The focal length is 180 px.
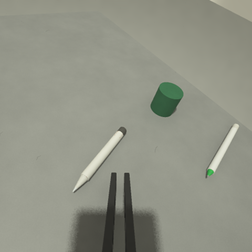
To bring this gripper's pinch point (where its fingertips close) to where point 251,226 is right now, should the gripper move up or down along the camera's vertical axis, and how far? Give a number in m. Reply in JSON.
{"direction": "down", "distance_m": 0.047}

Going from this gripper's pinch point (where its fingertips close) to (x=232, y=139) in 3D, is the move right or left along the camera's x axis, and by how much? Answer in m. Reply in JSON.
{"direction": "right", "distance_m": 0.144}

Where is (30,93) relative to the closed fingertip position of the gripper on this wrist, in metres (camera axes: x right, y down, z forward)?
(-0.111, -0.089, 0.051)

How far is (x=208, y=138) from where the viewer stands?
243 millimetres

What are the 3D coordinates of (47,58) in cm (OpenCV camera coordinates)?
(-11.7, -10.1, 27.0)

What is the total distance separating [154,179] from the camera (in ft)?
0.611

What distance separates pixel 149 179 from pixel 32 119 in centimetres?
14.0

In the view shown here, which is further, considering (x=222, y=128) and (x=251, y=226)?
(x=222, y=128)

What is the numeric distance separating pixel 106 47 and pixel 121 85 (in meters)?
0.105

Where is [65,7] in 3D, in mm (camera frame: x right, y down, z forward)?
(-706, -1387, 2123)

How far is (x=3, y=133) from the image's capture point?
0.177 metres

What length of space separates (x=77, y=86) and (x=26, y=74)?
68 mm

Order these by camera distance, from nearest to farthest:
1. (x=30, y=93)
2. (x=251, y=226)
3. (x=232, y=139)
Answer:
1. (x=251, y=226)
2. (x=30, y=93)
3. (x=232, y=139)

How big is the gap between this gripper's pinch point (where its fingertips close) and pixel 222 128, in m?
0.176

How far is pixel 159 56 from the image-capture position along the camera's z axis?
1882mm

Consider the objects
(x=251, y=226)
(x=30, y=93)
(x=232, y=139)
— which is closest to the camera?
(x=251, y=226)

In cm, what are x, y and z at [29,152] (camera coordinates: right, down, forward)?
(-9.2, 2.6, 17.2)

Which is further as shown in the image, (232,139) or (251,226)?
(232,139)

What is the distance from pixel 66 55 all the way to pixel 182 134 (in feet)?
0.689

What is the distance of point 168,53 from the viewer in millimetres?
1983

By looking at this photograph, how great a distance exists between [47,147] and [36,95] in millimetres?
77

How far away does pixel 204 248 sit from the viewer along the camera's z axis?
0.157m

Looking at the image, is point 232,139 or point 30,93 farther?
point 232,139

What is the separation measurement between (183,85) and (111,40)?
0.163 meters

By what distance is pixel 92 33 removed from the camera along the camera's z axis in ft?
1.148

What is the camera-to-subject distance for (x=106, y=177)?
175mm

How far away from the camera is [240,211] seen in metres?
0.187
